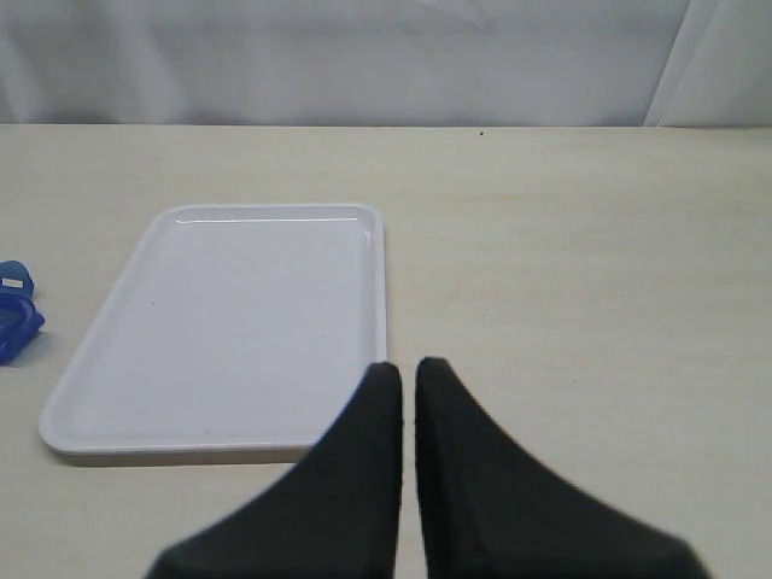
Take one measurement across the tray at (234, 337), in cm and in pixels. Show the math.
Actual size ≈ 20.2 cm
Edge pixels: (88, 332), (385, 332)
Size in the image = 385 - 88 = 297 px
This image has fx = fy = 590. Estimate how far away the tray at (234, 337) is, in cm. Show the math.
Distance = focal length * actual size / size in the image = 590 * 20.2 / 297 = 40.1 cm
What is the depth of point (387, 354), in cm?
39.4
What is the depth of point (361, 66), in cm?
67.6
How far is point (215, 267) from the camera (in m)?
0.481
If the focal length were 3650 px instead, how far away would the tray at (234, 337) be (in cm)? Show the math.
Distance = focal length * actual size / size in the image = 3650 * 20.2 / 297 = 248.2 cm
